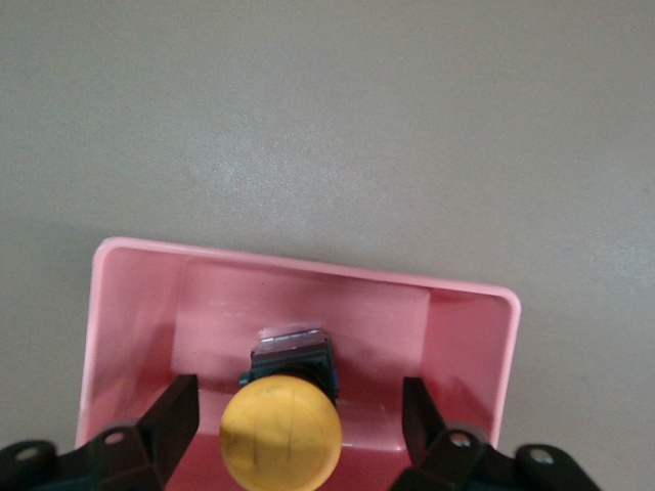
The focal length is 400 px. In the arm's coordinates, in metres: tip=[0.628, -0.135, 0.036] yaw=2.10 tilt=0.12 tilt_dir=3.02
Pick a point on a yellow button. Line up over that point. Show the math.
Yellow button: pixel (280, 427)
Going straight down, the gripper lands at: (304, 391)
Error right in the image: about -0.007 m
Error up in the image: about 0.005 m (measured parallel to the ground, though from here the point appears below the landing spot)
Image right, in the arm's axes = (cos(yaw), sin(yaw)) = (cos(2.10), sin(2.10)) = (-0.505, 0.863)
Image up, in the arm's axes = (-sin(yaw), cos(yaw)) = (-0.863, -0.505)
Move = error right * image right + error up * image up = -0.007 * (-0.505, 0.863) + 0.005 * (-0.863, -0.505) = (-0.001, -0.009) m
Goal = tip + move = (0.628, -0.135) + (-0.001, -0.009) = (0.627, -0.144) m
Distance to move = sqrt((-0.001)^2 + (-0.009)^2) = 0.009 m
Lined up before the move (within 0.02 m)? 0.009 < 0.02, so yes
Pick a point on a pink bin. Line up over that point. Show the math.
Pink bin: pixel (176, 309)
Going straight down, the gripper lands at: (304, 391)
Error right in the image: about -0.062 m
Error up in the image: about 0.029 m
Image right, in the arm's axes = (cos(yaw), sin(yaw)) = (cos(2.10), sin(2.10)) = (-0.505, 0.863)
Image up, in the arm's axes = (-sin(yaw), cos(yaw)) = (-0.863, -0.505)
Move = error right * image right + error up * image up = -0.062 * (-0.505, 0.863) + 0.029 * (-0.863, -0.505) = (0.006, -0.068) m
Goal = tip + move = (0.628, -0.135) + (0.006, -0.068) = (0.634, -0.203) m
Distance to move = sqrt(0.006^2 + (-0.068)^2) = 0.068 m
Lined up before the move (within 0.02 m)? 0.068 >= 0.02, so no
